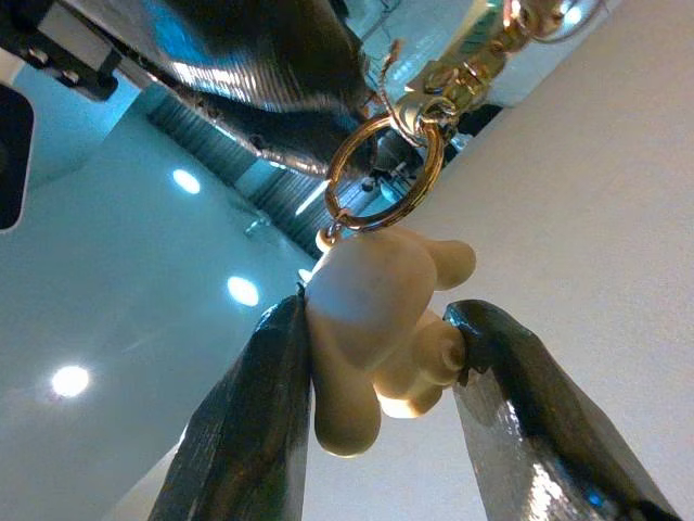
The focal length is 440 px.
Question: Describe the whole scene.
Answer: The camera looks up past two dark, glossy gripper fingers at a cream-coloured figurine charm on a gold-coloured keyring. More metal hardware and a large shiny dark object are above it. Behind them are a pale surface on the right and a bluish ceiling with bright round lights on the left.

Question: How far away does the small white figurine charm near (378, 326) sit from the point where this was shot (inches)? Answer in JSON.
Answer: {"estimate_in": 3.3}

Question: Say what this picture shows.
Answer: A gripper's two dark, shiny fingers are around a small pale figurine charm hanging from a gold-coloured ring.

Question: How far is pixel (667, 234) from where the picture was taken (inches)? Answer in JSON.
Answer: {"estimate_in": 15.7}

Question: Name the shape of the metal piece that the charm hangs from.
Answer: A round ring

